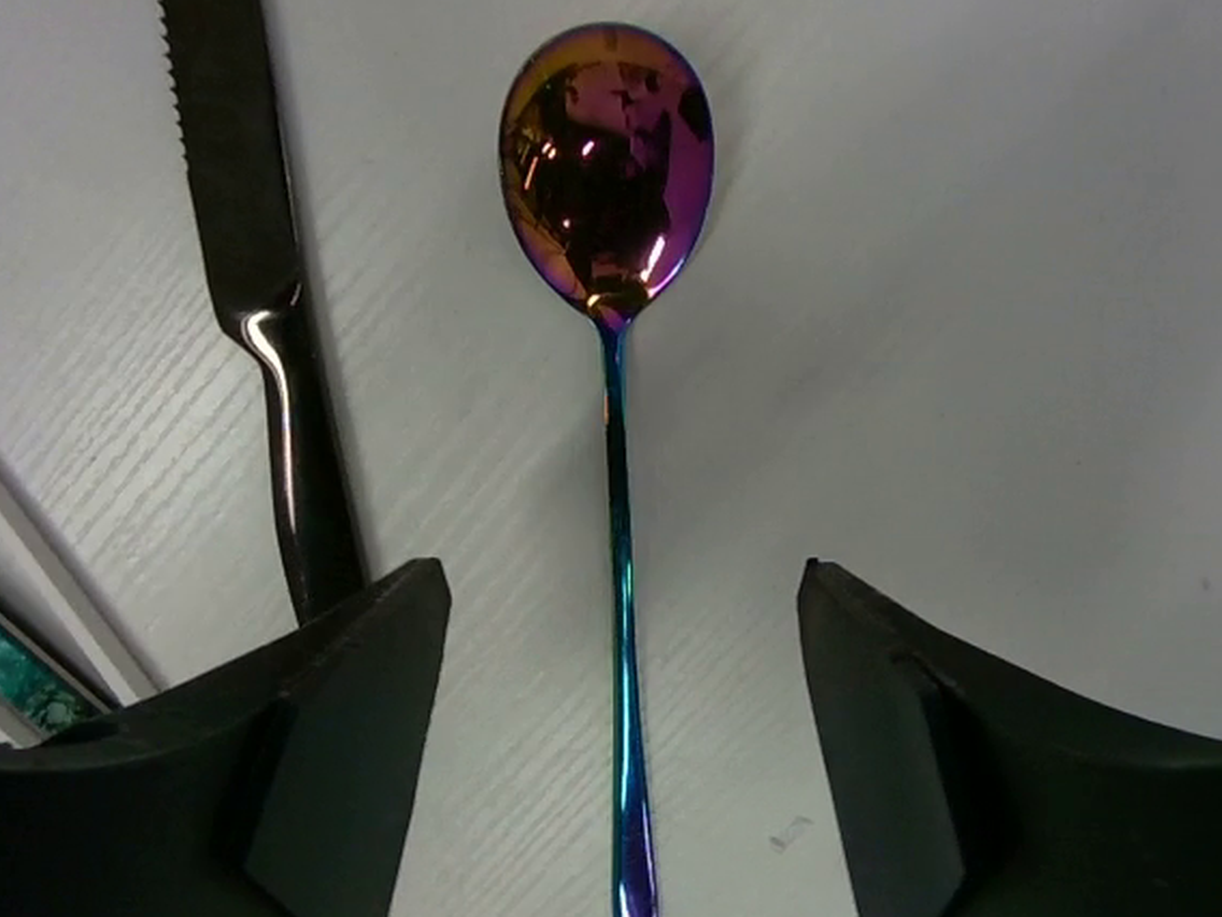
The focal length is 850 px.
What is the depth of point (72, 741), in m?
0.072
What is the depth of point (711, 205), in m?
0.170
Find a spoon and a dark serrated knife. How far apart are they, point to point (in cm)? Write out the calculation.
Spoon: at (605, 147), depth ~ 15.1 cm
Dark serrated knife: at (211, 11), depth ~ 15.6 cm
Difference in the image plane ~ 7.8 cm
Depth difference = 15.6 - 15.1 = 0.5 cm
Distance = sqrt(difference in the image plane**2 + depth difference**2) = sqrt(7.8**2 + 0.5**2) = 7.8 cm
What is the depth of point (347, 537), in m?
0.182
